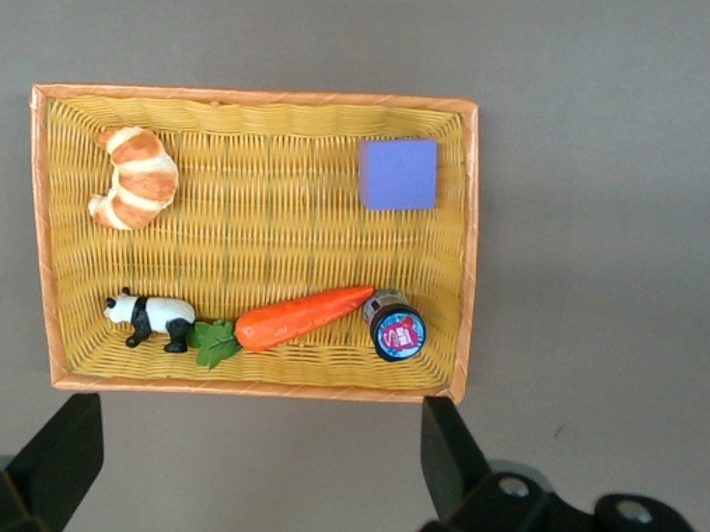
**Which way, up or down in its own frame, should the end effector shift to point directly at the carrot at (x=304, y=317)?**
Move the gripper down.

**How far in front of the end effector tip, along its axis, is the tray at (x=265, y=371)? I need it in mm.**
It's 359 mm.

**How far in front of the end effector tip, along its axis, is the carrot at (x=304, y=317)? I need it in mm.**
It's 366 mm.

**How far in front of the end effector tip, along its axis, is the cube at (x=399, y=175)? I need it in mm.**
It's 322 mm.

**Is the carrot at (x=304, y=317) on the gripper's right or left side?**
The carrot at (x=304, y=317)? right.

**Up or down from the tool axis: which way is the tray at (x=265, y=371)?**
The gripper should go down.

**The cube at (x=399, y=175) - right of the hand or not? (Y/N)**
Y

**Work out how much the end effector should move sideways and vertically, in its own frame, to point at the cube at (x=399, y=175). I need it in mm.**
Shift 101 mm to the right and 76 mm up.

